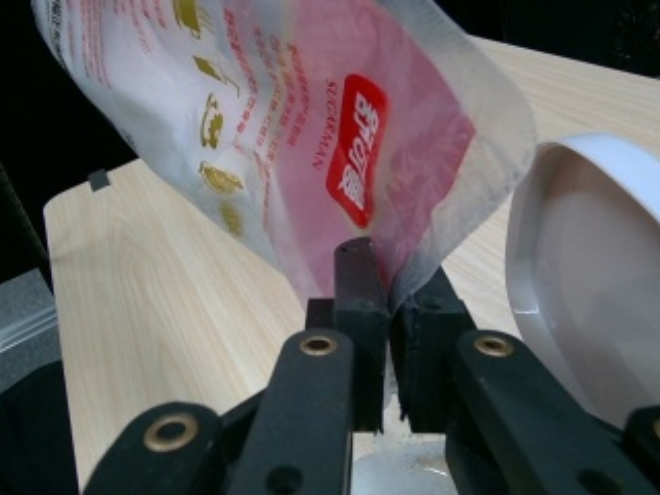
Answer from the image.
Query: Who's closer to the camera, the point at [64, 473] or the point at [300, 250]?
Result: point at [300, 250]
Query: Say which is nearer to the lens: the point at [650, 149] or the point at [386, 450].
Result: point at [386, 450]
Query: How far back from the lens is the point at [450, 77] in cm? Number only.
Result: 8.1
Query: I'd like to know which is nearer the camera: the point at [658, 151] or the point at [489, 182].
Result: point at [489, 182]
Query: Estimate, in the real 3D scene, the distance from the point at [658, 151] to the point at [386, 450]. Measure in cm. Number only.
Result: 33.2
